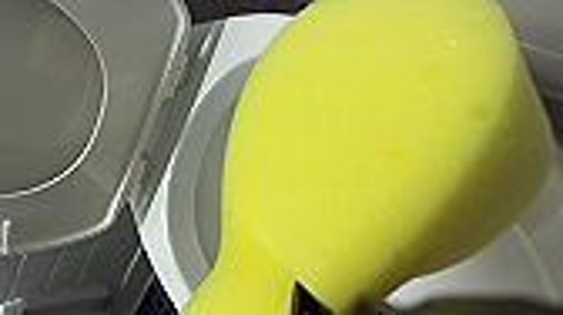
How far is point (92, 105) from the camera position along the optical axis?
323mm

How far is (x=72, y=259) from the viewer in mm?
828

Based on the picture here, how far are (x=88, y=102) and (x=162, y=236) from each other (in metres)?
0.189

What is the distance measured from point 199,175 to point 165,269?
134mm

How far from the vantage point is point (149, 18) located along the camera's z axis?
29.8 centimetres

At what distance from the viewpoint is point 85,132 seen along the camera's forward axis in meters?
0.326

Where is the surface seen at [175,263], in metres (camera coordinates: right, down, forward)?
(-0.125, 0.132, 0.374)

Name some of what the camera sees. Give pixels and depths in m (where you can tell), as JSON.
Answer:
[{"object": "sponge", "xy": [377, 152]}, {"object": "raised lid", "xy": [58, 108], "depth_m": 0.318}]

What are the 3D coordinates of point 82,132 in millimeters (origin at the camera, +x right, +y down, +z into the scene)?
(-214, -31, 325)

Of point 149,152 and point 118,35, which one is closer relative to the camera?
point 118,35

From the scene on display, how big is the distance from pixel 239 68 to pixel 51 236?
301 mm

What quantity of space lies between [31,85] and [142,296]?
1.051 m

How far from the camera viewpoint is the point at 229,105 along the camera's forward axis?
15.73 inches

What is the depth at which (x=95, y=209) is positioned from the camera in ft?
1.205

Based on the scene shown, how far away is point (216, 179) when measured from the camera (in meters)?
0.451

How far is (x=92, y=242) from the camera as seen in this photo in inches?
33.29
